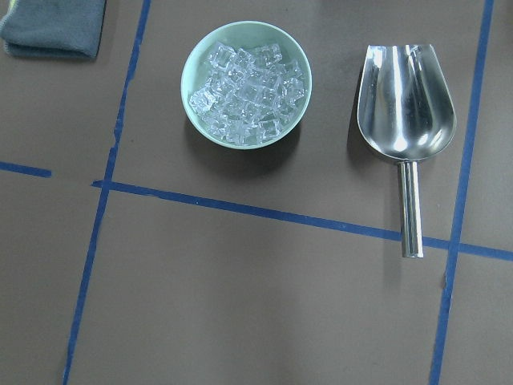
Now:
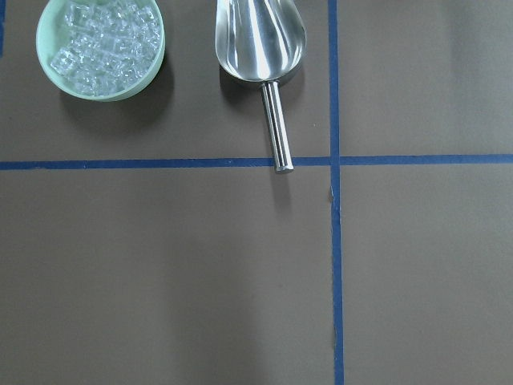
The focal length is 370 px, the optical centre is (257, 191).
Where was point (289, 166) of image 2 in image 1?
[420, 254]
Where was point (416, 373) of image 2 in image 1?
out of view
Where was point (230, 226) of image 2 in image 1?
[334, 292]
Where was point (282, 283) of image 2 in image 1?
[378, 361]
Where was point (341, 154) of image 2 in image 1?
[461, 241]
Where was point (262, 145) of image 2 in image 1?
[380, 215]
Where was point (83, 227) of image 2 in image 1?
[186, 263]
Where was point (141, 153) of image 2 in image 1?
[256, 200]
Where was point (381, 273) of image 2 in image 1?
[482, 372]
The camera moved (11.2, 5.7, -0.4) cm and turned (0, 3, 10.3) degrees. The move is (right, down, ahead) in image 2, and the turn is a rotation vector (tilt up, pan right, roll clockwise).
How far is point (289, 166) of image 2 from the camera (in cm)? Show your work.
Same point in image 1: (420, 254)
Lens distortion: small
With the camera's turn undone = (420, 254) rotated by (0, -3, -10.3) degrees = (406, 225)
Parallax in x = 406 - 289 = 117 px
Pixels from centre = 406 - 257 = 149 px
Depth = (focal length * move right - pixels from centre * move ahead) / parallax = (370 * 11.2 - 149 * (-0.4)) / 117 = (4144 - (-59.6)) / 117 = 4203.6 / 117 = 35.9 cm
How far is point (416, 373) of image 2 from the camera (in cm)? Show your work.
Same point in image 1: out of view, so can't triangulate
Estimated depth: about 39.4 cm
